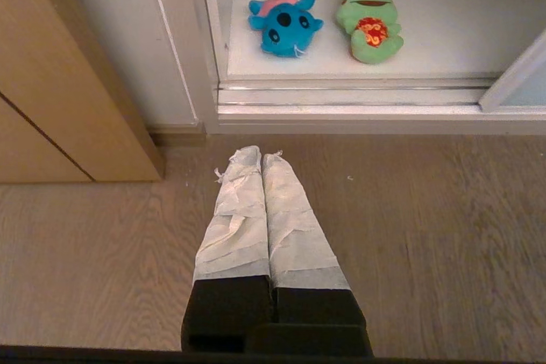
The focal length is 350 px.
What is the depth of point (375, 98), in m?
0.783
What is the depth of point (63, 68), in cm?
45.5
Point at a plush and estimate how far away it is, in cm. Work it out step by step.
Position in the image: (280, 18)
Opposite edges: (262, 38), (314, 1)
Size in pixels = √((314 − 262)² + (38 − 1)²) = 64 px
True size ≈ 15.4 cm
Depth = focal length × true size / size in pixels = 350 × 15.4 / 64 = 84.2 cm
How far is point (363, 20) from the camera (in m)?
0.770
